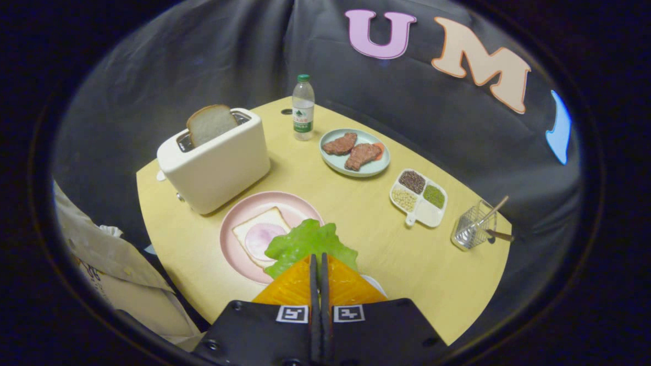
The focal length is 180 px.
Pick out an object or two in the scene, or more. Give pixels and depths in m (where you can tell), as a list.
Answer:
- bread slice [272, 217]: 0.321 m
- pale green plate [337, 161]: 0.476 m
- pink plate [290, 201]: 0.357 m
- white toaster [215, 160]: 0.272 m
- water bottle [303, 107]
- wire basket [474, 226]

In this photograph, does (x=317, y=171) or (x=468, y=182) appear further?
(x=468, y=182)

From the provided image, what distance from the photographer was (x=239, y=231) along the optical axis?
28.9 cm

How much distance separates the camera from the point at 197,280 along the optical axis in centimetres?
23.0

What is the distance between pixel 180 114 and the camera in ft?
1.935

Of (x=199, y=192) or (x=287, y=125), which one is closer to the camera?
(x=199, y=192)

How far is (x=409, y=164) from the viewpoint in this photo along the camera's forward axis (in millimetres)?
508

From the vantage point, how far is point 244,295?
232mm

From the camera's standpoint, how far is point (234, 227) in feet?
0.959

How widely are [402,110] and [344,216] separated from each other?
0.509 meters

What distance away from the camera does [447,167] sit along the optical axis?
584 mm

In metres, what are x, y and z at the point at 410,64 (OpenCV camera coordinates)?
(0.294, -0.469, 0.430)

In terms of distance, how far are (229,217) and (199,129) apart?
0.202 metres

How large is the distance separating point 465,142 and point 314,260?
653mm

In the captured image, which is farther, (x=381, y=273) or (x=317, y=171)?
(x=317, y=171)

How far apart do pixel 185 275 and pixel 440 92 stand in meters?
0.895

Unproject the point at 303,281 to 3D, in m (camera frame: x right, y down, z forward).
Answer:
(-0.013, 0.070, 0.096)

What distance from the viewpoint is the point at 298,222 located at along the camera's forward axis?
0.337 metres
